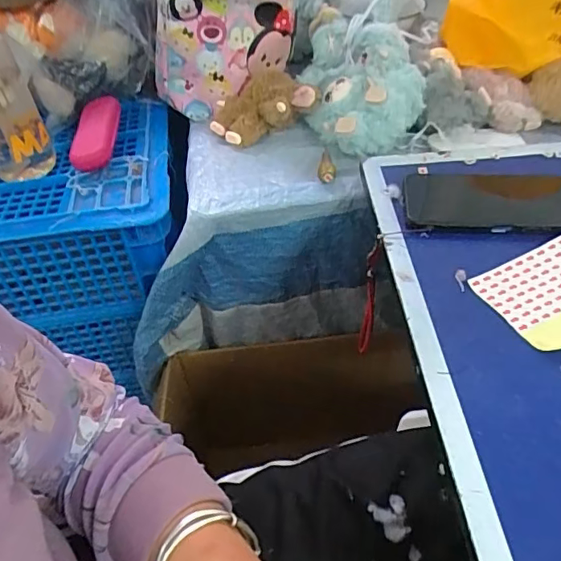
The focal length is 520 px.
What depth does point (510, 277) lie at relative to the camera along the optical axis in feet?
1.487

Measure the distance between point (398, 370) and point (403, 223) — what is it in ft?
1.057

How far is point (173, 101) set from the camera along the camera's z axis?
69.8cm

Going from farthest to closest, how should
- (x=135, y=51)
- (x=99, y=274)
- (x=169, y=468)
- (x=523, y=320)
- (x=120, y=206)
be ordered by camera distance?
(x=135, y=51)
(x=99, y=274)
(x=120, y=206)
(x=523, y=320)
(x=169, y=468)

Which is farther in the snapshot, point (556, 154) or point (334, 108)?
point (334, 108)

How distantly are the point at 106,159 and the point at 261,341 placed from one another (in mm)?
309

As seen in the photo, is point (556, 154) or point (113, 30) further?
point (113, 30)

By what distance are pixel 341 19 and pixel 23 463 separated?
64.6 centimetres

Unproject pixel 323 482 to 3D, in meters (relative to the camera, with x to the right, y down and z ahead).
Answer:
(0.036, 0.170, 0.441)

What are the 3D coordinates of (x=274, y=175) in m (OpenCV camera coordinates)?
(-0.007, -0.122, 0.608)

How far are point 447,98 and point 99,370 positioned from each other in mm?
497

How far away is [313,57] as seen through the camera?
71.1 cm

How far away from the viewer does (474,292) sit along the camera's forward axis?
0.446 metres

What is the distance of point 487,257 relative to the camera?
46.9 centimetres

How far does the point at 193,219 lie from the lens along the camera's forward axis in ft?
1.923

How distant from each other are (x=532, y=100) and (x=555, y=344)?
0.391 metres

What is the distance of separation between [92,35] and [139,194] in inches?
10.54

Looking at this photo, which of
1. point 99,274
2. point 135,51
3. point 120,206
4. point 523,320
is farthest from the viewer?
point 135,51

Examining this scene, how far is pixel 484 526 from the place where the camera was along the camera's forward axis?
0.316 meters

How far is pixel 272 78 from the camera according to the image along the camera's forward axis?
657 mm

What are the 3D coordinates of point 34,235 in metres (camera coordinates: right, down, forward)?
(-0.272, -0.050, 0.581)

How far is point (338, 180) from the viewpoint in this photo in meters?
0.598

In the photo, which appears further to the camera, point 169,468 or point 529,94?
point 529,94
